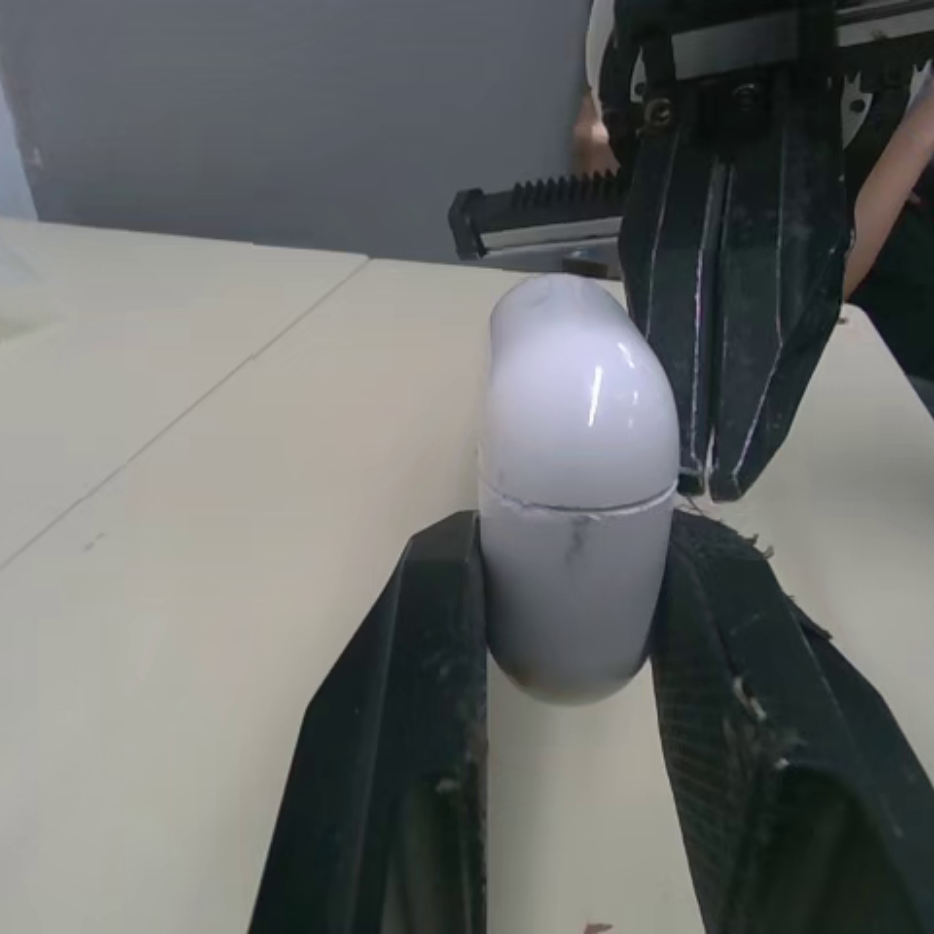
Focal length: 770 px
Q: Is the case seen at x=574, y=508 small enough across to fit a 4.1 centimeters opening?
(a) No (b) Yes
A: b
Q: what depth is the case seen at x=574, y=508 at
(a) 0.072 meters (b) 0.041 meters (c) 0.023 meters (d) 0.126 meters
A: a
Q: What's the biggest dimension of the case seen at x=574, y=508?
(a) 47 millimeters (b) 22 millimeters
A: a
